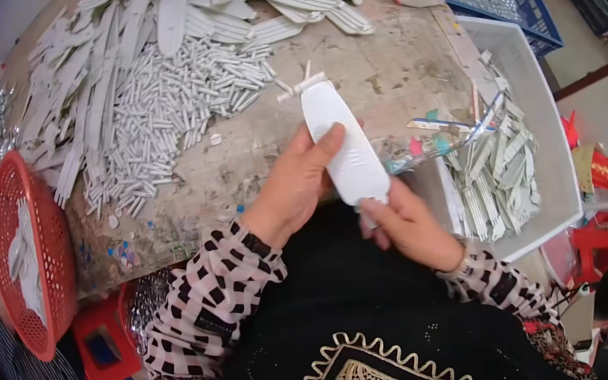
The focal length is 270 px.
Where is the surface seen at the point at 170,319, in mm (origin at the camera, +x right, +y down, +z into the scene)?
(-148, 134, 231)

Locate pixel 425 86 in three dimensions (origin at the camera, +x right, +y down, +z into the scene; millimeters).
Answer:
(194, -171, 377)

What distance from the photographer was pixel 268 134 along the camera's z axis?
37.5cm

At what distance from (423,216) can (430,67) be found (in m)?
0.284

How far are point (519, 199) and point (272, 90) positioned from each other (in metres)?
0.917

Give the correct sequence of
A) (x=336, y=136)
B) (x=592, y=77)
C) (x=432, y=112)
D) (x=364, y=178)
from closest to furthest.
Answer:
(x=336, y=136), (x=364, y=178), (x=432, y=112), (x=592, y=77)

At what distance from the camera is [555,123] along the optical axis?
651 millimetres

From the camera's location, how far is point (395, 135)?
1.205 feet

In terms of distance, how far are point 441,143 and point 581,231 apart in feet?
5.625

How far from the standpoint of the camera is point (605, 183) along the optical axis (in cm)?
80.2

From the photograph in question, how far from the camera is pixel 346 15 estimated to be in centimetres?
39.0

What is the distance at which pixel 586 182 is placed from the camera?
89.8 centimetres

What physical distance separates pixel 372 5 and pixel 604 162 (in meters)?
1.734

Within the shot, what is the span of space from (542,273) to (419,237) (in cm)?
158.2

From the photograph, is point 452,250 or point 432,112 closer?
point 452,250

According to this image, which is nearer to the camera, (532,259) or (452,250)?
(452,250)

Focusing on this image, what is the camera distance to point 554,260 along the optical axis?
1.095 meters

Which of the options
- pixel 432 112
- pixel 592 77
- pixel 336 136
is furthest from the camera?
pixel 592 77

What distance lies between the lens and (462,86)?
37.7 centimetres

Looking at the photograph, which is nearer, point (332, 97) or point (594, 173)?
point (332, 97)

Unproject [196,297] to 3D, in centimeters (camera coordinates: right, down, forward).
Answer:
(-11.2, 10.6, 23.5)

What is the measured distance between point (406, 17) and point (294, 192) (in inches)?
16.14

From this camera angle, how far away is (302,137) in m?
0.269
